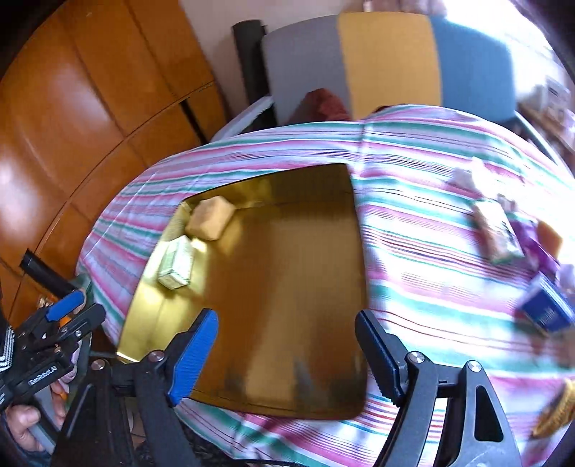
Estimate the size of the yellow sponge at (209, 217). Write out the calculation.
Actual span ≈ 7.3 cm
Opposite edges: (198, 238), (223, 196)
Apparent span = √((223 - 198)² + (238 - 196)²) = 49 px
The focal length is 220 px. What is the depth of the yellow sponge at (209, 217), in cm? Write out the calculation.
Distance from the camera = focal length × actual span / apparent span = 220 × 7.3 / 49 = 32.8 cm
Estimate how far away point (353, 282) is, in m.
0.223
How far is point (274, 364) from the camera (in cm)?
19.7
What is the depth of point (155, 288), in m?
0.275
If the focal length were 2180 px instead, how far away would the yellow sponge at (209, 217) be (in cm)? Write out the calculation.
Distance from the camera = focal length × actual span / apparent span = 2180 × 7.3 / 49 = 324.8 cm
